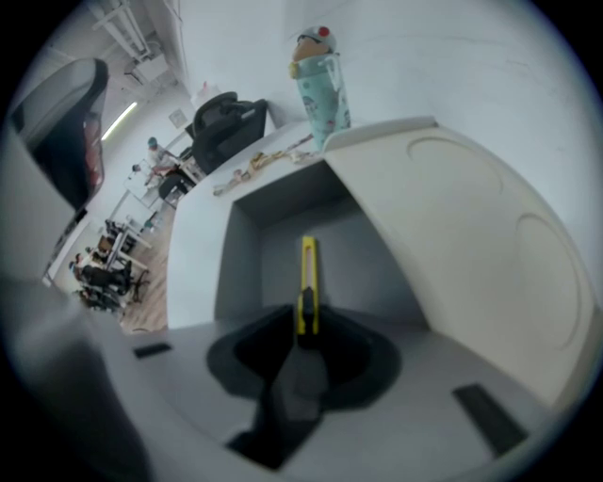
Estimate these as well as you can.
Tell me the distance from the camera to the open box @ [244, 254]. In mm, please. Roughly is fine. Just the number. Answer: 129
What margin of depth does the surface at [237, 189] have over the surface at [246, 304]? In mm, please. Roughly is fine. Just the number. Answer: 186
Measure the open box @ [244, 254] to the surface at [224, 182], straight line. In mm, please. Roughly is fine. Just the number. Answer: 326
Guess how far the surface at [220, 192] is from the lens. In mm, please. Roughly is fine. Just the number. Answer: 307
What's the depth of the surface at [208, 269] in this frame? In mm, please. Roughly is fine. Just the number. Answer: 182
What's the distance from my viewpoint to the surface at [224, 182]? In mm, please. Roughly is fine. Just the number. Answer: 353
